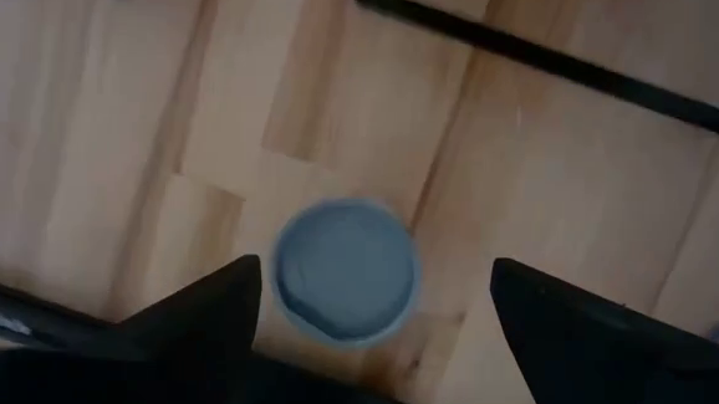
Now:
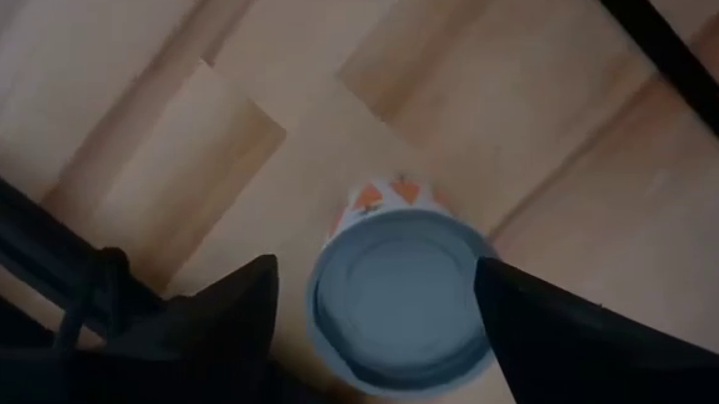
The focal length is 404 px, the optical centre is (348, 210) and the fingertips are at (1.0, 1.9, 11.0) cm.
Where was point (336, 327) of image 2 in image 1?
[304, 305]
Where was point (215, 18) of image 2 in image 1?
[172, 142]
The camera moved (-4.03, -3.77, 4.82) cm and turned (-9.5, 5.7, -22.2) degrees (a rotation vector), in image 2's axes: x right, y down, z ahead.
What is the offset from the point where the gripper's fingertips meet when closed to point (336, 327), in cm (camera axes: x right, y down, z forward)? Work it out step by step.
Same point in image 1: (304, 305)
Lens distortion: small
With the camera's turn undone = (304, 305) rotated by (9.5, -5.7, 22.2) degrees = (245, 208)
Disparity in y = 208 - 327 = -119 px
Pixels from centre = 208 - 210 = -2 px
Depth = (focal length · move down - pixels from centre · move ahead) / disparity = (404 · (-3.77) - (-2) · 4.82) / (-119) = (-1523.08 - (-9.64)) / (-119) = -1513.44 / (-119) = 12.7 cm
Right of the camera = (x - centre x) · depth / focal length = (336 - 348) · 12.7 / 404 = -0.4 cm
Down from the camera = (y - centre y) · depth / focal length = (327 - 210) · 12.7 / 404 = 3.7 cm
Offset = (right, down, depth) - fingertips = (-0.4, 3.7, 12.7) - (1.0, 1.9, 11.0) = (-1.4, 1.8, 1.7) cm
Between the fingers? no
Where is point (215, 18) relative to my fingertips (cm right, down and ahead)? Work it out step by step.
Same point in image 1: (172, 142)
Lens distortion: small
With the camera's turn undone = (172, 142) rotated by (9.5, -5.7, 22.2) degrees = (168, -11)
Disparity in x = 168 - 215 = -47 px
Pixels from centre = 168 - 348 = -180 px
Depth = (focal length · move right - pixels from centre · move ahead) / disparity = (404 · (-4.03) - (-180) · 4.82) / (-47) = (-1628.12 - (-867.6)) / (-47) = -760.52 / (-47) = 16.2 cm
Right of the camera = (x - centre x) · depth / focal length = (215 - 348) · 16.2 / 404 = -5.3 cm
Down from the camera = (y - centre y) · depth / focal length = (18 - 210) · 16.2 / 404 = -7.7 cm
Offset = (right, down, depth) - fingertips = (-5.3, -7.7, 16.2) - (1.0, 1.9, 11.0) = (-6.3, -9.6, 5.2) cm
Between the fingers? no
